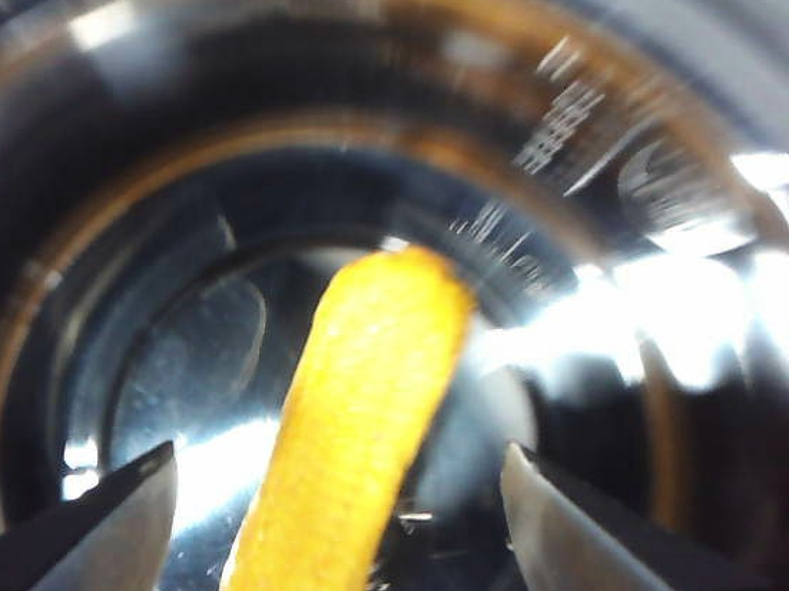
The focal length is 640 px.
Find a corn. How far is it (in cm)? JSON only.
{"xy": [383, 348], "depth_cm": 15.1}
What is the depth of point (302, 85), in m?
0.17
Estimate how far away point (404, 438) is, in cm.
15.0
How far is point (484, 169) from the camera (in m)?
0.18
